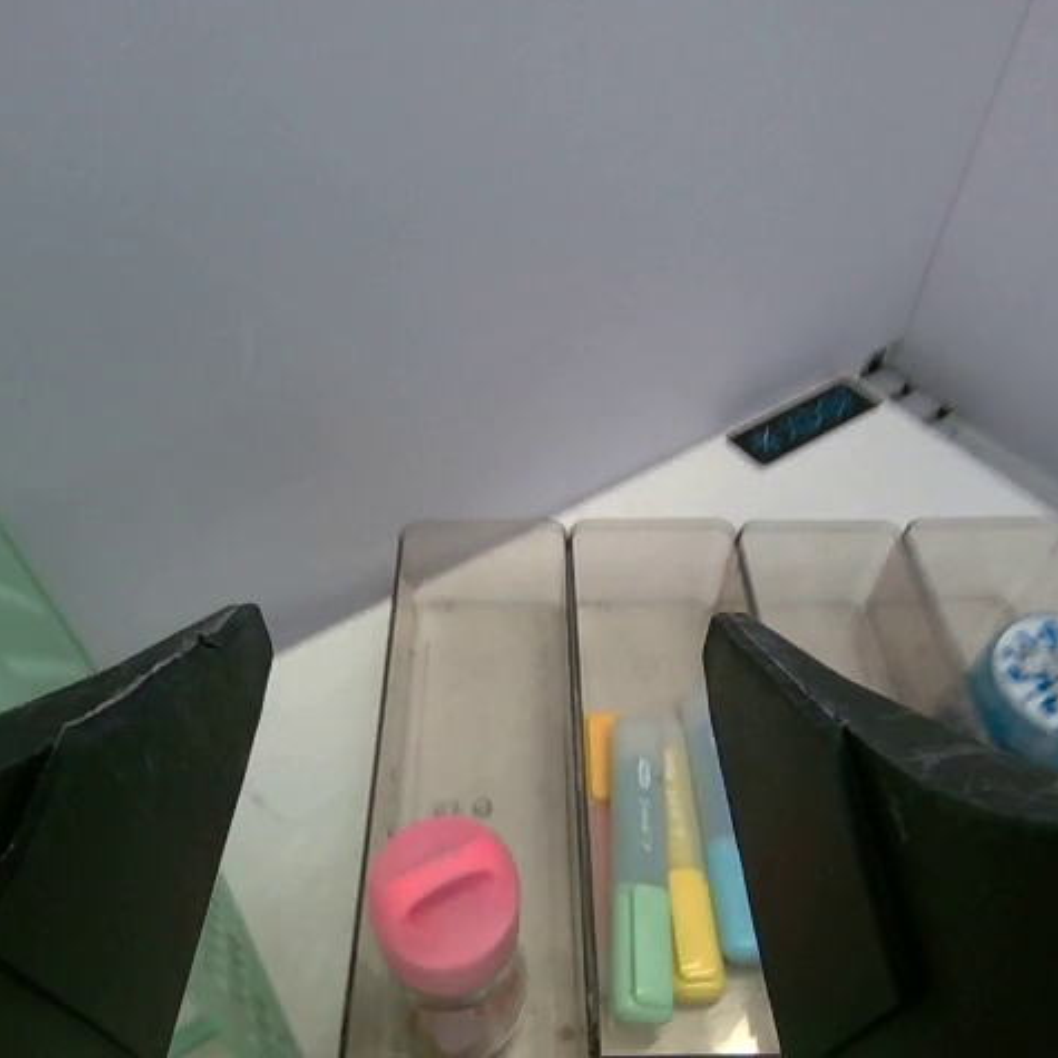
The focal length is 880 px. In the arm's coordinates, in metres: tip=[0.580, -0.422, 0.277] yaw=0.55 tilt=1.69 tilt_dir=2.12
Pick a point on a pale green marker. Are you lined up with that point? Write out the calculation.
Pale green marker: pixel (642, 981)
Spot straight below the gripper: (492, 910)
Offset right in the image ≈ 0.050 m
Offset up in the image ≈ 0.013 m, ignoring height (the point only appears below the landing spot because of the viewpoint)
Image right, in the arm's axes = (cos(yaw), sin(yaw)) = (cos(0.55), sin(0.55)) = (0.853, 0.523)
Image up, in the arm's axes = (-sin(yaw), cos(yaw)) = (-0.523, 0.853)
Move = offset right × image right + offset up × image up = 0.050 × (0.853, 0.523) + 0.013 × (-0.523, 0.853) = (0.036, 0.037) m
New position = tip + move = (0.580, -0.422) + (0.036, 0.037) = (0.616, -0.385) m
Length of the move = √(0.036² + 0.037²) = 0.052 m
Lined up (within 0.02 m)? 0.052 ≥ 0.02, so no
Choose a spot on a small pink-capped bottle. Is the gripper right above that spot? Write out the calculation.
Small pink-capped bottle: pixel (444, 885)
Spot straight below the gripper: (492, 910)
Offset right in the image ≈ -0.013 m
Offset up in the image ≈ 0.004 m
Image right, in the arm's axes = (cos(yaw), sin(yaw)) = (cos(0.55), sin(0.55)) = (0.853, 0.523)
Image up, in the arm's axes = (-sin(yaw), cos(yaw)) = (-0.523, 0.853)
Move = offset right × image right + offset up × image up = -0.013 × (0.853, 0.523) + 0.004 × (-0.523, 0.853) = (-0.013, -0.003) m
New position = tip + move = (0.580, -0.422) + (-0.013, -0.003) = (0.567, -0.425) m
Length of the move = √((-0.013)² + (-0.003)²) = 0.013 m
Lined up (within 0.02 m)? 0.013 < 0.02, so yes
